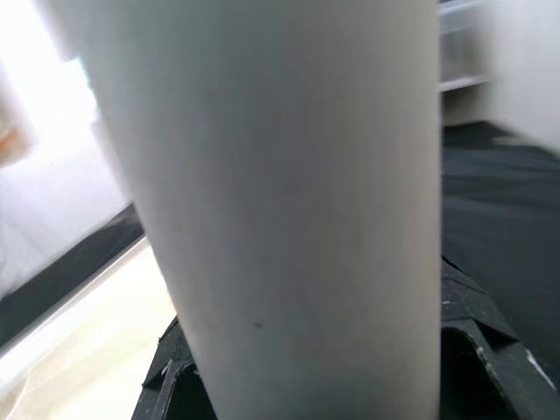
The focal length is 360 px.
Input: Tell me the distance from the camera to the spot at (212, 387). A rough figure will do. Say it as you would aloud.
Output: sixty-two millimetres
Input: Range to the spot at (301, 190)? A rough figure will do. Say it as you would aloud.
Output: fifty millimetres
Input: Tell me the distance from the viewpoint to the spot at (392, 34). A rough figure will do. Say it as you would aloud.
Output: forty-six millimetres
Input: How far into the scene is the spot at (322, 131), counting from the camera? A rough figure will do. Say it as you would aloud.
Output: forty-eight millimetres
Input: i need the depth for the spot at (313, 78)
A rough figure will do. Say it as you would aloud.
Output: forty-five millimetres
